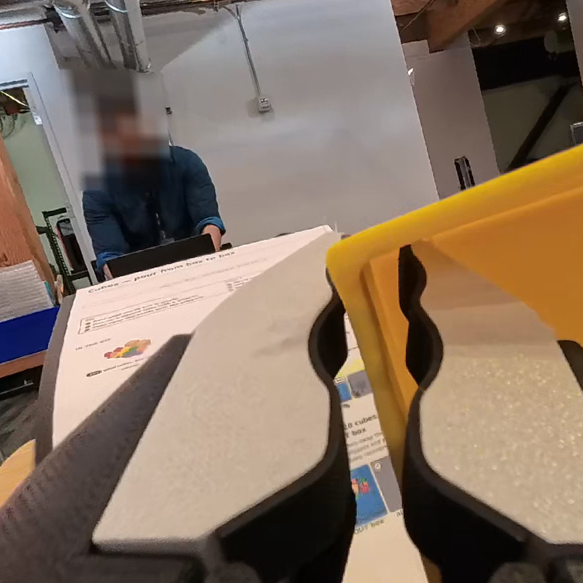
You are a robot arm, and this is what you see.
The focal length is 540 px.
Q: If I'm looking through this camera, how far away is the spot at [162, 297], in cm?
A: 56
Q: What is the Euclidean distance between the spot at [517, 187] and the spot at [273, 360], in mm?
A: 56
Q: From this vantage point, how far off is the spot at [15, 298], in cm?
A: 155
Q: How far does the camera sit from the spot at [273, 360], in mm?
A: 90
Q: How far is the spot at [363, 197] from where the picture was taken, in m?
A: 4.79
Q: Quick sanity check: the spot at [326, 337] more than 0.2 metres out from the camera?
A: no
